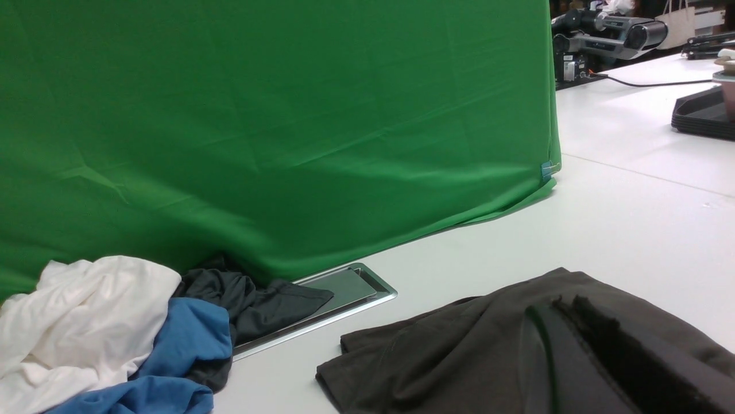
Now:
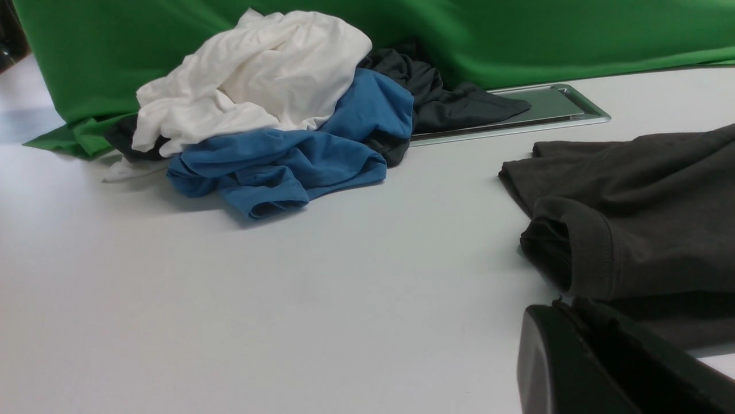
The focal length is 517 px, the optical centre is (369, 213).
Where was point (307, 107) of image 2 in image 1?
[124, 351]
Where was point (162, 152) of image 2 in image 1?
out of view
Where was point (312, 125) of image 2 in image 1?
[132, 368]
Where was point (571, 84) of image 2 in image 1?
[363, 261]
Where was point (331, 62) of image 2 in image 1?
[141, 306]
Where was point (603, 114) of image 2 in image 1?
[391, 290]
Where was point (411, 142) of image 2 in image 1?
[234, 357]
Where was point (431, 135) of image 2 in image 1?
[252, 344]
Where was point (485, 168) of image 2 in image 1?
[303, 368]
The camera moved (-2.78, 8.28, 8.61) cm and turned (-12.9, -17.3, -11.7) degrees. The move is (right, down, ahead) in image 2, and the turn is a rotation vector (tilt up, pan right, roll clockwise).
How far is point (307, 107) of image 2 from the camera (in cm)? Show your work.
Same point in image 1: (124, 351)
Lens distortion: small
Corrected for the turn = (124, 351) rotated by (12.9, 17.3, 11.7) degrees = (290, 193)
Parallax in y = 193 - 107 = 86 px
Pixels from centre = 193 - 213 = -20 px
Depth = (focal length * move down - pixels from centre * move ahead) / parallax = (517 * 8.28 - (-20) * 8.61) / 86 = (4280.76 - (-172.2)) / 86 = 4452.96 / 86 = 51.8 cm
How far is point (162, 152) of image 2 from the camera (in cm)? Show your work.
Same point in image 1: out of view, so can't triangulate
Estimated depth ~ 47.5 cm
